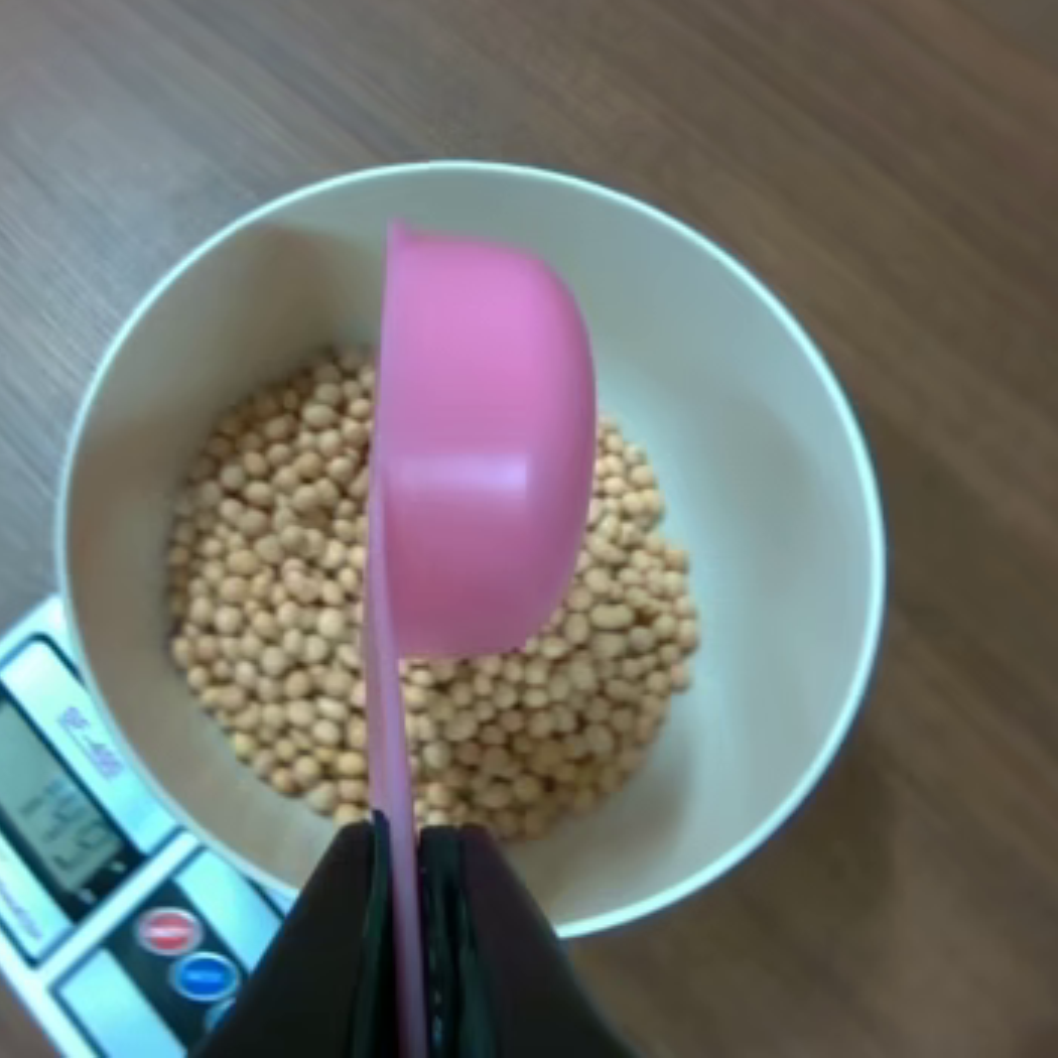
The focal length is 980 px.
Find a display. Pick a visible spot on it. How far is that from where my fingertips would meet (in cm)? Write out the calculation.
Where the fingertips would meet: at (417, 872), depth ≈ 9.5 cm
Display: at (49, 811), depth ≈ 25.4 cm
Forward = object depth - fingertip depth = 25.4 - 9.5 = 15.9 cm
Right of the fingertips ≈ -9.6 cm
Down from the fingertips ≈ 4.3 cm
Straight-line distance = √(forward² + right² + down²) = √(15.9² + (-9.6)² + 4.3²) = 19.1 cm
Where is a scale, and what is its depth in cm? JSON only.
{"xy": [122, 926], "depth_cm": 24.4}
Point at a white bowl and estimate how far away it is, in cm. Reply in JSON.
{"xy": [714, 379], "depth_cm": 23.4}
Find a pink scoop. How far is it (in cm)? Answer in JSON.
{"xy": [485, 388], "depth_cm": 13.2}
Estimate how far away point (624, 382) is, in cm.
25.6
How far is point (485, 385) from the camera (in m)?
0.132
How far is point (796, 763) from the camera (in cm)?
18.7
